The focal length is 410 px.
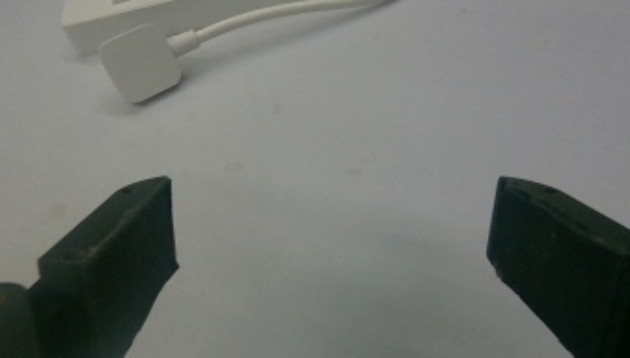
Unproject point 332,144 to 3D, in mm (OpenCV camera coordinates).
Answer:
(8, -17, 201)

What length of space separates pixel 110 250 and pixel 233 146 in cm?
14.0

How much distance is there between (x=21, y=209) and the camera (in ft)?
0.631

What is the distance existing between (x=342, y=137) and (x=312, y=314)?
0.291ft

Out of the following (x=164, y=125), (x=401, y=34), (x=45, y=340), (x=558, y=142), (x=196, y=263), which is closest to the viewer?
(x=45, y=340)

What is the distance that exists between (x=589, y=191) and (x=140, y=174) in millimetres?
206

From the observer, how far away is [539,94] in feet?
0.689

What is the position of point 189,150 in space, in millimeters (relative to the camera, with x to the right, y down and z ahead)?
(-65, -15, 206)

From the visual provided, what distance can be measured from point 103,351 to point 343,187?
0.432ft

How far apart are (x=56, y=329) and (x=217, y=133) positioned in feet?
0.517

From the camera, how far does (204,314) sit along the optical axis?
0.158 m

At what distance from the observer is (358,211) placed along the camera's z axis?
0.586 ft

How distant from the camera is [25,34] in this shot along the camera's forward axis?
0.931ft

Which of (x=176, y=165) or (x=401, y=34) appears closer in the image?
(x=176, y=165)

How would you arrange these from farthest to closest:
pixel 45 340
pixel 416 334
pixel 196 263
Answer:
1. pixel 196 263
2. pixel 416 334
3. pixel 45 340

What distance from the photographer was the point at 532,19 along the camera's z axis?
24.4 centimetres

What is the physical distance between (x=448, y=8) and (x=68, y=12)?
9.57 inches

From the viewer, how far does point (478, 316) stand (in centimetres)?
15.1

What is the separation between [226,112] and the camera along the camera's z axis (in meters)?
0.220

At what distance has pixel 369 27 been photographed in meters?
0.252

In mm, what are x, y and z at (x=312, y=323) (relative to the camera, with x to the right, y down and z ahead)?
(-1, 54, 153)

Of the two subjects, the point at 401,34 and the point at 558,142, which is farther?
the point at 401,34

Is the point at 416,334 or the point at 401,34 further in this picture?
the point at 401,34
